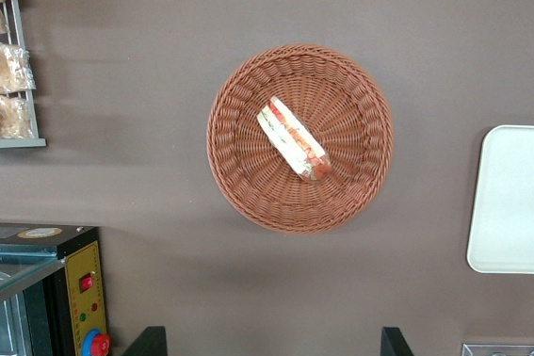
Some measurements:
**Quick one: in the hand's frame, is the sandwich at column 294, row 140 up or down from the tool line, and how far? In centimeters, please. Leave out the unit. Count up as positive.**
9.8

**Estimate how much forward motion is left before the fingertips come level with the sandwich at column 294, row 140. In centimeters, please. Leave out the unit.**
38.5

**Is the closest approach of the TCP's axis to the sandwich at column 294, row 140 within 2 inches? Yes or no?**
no

